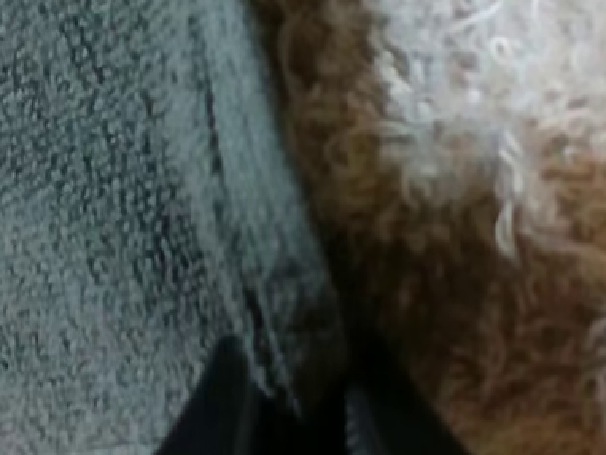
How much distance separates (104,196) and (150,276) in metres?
0.013

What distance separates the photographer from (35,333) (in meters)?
0.150

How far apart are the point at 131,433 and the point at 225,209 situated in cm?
4.7

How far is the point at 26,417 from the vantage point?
0.158 meters

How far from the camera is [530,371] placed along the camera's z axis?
0.113 meters

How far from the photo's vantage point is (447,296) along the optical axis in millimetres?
116

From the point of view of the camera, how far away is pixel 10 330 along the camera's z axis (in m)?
0.153

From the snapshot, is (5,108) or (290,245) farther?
(5,108)

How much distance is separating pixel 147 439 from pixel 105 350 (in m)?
0.014

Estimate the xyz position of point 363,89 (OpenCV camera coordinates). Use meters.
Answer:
(0.007, -0.016, 0.114)

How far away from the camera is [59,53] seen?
0.129 m

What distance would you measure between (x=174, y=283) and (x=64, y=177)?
0.023 m

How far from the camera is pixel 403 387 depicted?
87mm

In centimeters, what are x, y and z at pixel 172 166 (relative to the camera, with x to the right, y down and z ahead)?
(-1.6, -0.8, 12.2)

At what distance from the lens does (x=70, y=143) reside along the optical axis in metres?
0.132

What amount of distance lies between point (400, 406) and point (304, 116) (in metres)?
0.042

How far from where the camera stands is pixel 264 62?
4.38 inches

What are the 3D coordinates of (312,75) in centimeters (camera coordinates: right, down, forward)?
(0.1, -1.8, 11.4)

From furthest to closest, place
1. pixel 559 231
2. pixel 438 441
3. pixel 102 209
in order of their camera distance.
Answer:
pixel 102 209, pixel 559 231, pixel 438 441

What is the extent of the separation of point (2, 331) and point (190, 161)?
0.181ft

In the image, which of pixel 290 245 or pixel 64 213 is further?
pixel 64 213

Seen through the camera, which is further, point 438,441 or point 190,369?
point 190,369

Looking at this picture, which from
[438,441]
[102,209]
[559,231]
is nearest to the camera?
[438,441]
